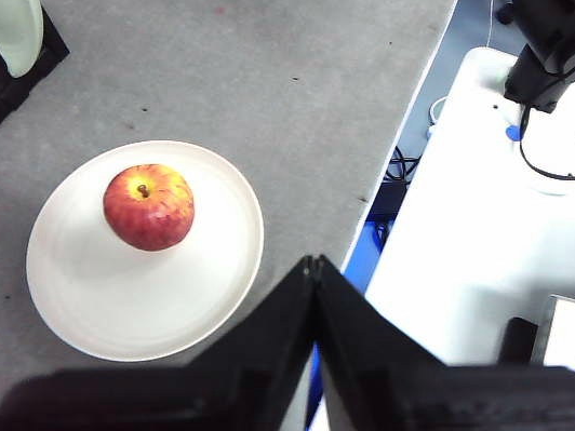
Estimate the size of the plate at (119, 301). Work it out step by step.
True size ~ 19.3 cm
Edge pixels: (70, 176), (219, 324)
Apparent size = sqrt((219 - 70)**2 + (324 - 176)**2) = 210 px
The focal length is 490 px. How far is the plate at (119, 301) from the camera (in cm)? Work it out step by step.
Distance = focal length * true size / apparent size = 490 * 19.3 / 210 = 45.0 cm
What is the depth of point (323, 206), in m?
0.47
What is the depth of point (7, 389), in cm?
39.3
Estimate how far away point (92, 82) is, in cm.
53.0
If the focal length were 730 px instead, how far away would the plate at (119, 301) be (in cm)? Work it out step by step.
Distance = focal length * true size / apparent size = 730 * 19.3 / 210 = 67.1 cm
